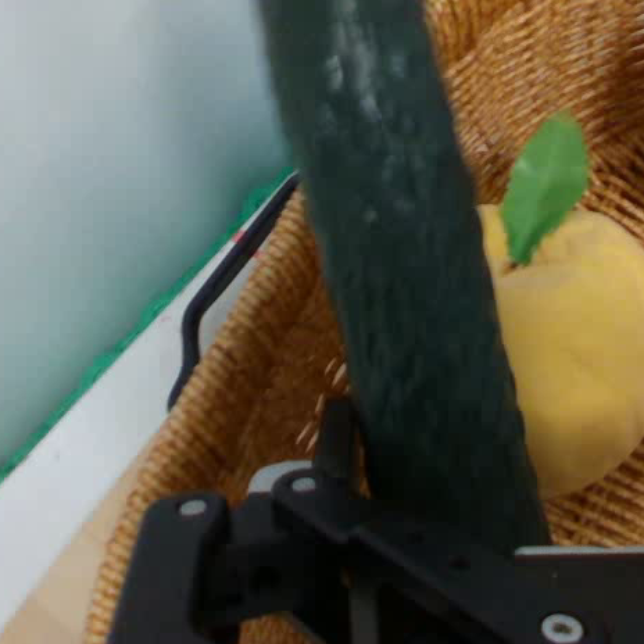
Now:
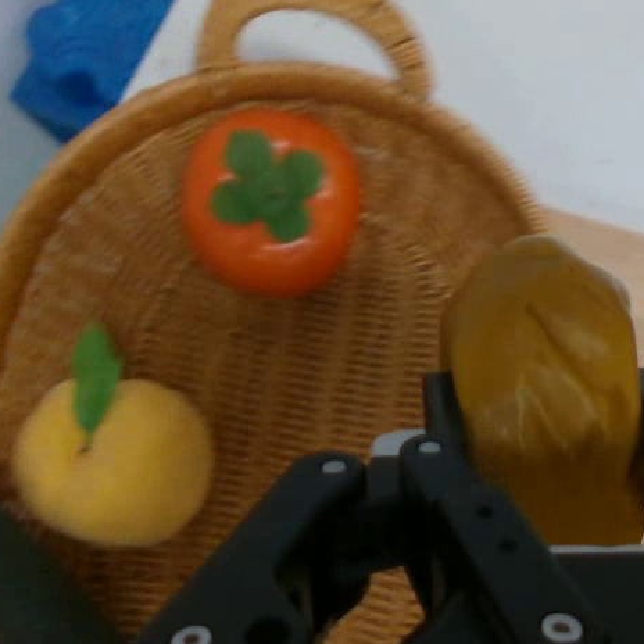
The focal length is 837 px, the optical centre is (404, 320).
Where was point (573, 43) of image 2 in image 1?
out of view
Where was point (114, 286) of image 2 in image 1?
[492, 173]
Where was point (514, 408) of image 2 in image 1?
out of view
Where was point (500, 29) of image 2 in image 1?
out of view
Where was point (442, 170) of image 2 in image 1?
out of view
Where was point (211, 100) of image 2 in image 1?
out of view
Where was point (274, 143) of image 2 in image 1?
out of view
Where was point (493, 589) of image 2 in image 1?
on the gripper
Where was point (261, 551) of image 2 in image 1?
on the gripper
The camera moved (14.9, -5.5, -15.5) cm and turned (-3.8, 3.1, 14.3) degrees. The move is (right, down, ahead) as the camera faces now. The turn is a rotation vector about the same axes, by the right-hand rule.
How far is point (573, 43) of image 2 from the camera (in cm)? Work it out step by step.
Match in image 1: out of view, so can't triangulate
Estimated depth ≈ 48.3 cm
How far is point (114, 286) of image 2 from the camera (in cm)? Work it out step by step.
Match in image 1: (492, 173)
Lens distortion: small
Corrected for the turn = (492, 173) rotated by (3.8, -3.1, -14.3) degrees = (401, 104)
Parallax in x = 401 − 114 = 287 px
Pixels from centre = 401 − 404 = -3 px
Depth = (focal length × move right − pixels from centre × move ahead) ÷ parallax = (837 × 14.9 − (-3) × (-15.5)) ÷ 287 = (12471.3 − 46.5) ÷ 287 = 12424.8 ÷ 287 = 43.3 cm
